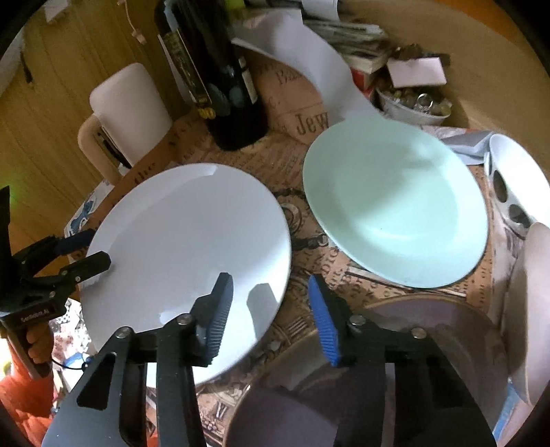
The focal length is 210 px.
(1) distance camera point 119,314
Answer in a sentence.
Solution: Point 119,314 lies at roughly 13.1 centimetres from the camera.
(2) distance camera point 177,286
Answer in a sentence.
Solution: Point 177,286 lies at roughly 14.6 centimetres from the camera.
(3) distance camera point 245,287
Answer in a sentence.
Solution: Point 245,287 lies at roughly 13.0 centimetres from the camera.
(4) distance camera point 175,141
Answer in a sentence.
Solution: Point 175,141 lies at roughly 23.9 centimetres from the camera.
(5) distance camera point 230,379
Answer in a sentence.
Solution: Point 230,379 lies at roughly 10.7 centimetres from the camera.
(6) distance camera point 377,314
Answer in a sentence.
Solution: Point 377,314 lies at roughly 9.2 centimetres from the camera.
